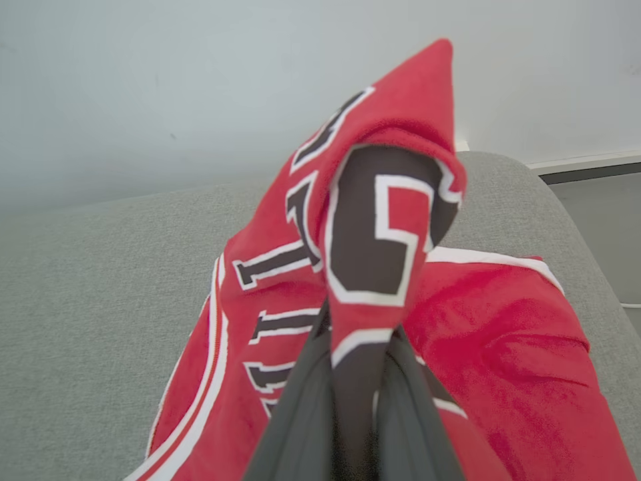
> Is the red jersey @ (509,355) located more distant from the camera compared to the spot at pixel (546,155)?
No
> Out of the spot at pixel (481,95) and the spot at pixel (141,33), which is closer in? Answer in a sentence.
That would be the spot at pixel (141,33).
> depth of the spot at pixel (46,95)
Answer in a sentence.
I'd say 19.8 in.
> What's the depth to the spot at pixel (268,49)? Tell me briefly.
Estimated at 17.7 in.
> Find the real distance, not the image one, between the spot at pixel (268,49) and the red jersey @ (509,355). Answer in a sentence.
My estimate is 18.1 in.
> So how far away from us is the spot at pixel (553,414) in this picture? Answer in a sentence.
The spot at pixel (553,414) sits about 6.6 in away.
> How much distance separates the camera from the spot at pixel (195,37)? Tell me briefly.
Depth: 17.3 in.
> From the spot at pixel (546,155), how far is the spot at pixel (46,95)? Answer in a sentence.
It comes to 34.3 in.
